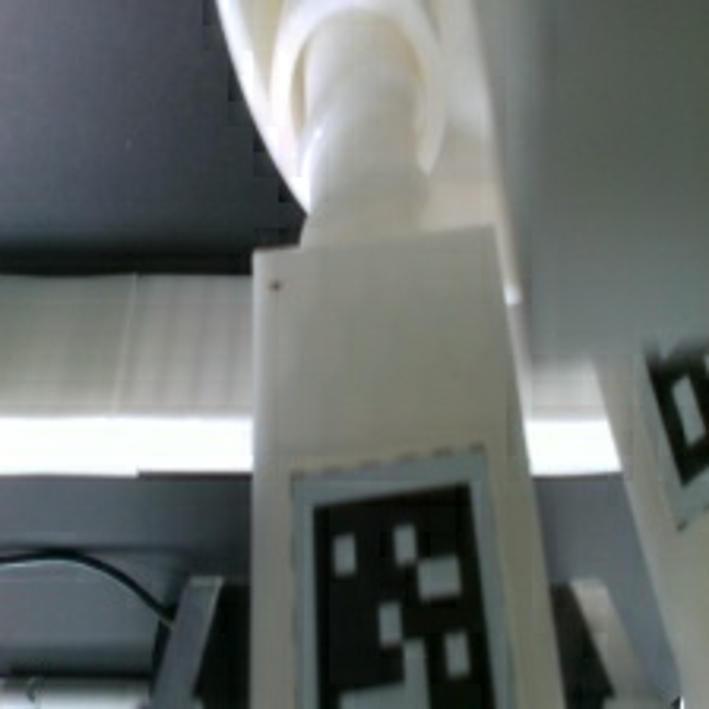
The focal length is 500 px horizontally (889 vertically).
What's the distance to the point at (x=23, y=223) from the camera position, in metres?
0.153 m.
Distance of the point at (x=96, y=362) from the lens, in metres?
0.153 m.
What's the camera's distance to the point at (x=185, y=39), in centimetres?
12.3 cm.
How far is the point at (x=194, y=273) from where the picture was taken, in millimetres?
164 mm.
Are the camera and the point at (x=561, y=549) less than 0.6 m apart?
Yes.
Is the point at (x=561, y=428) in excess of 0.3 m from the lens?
No.
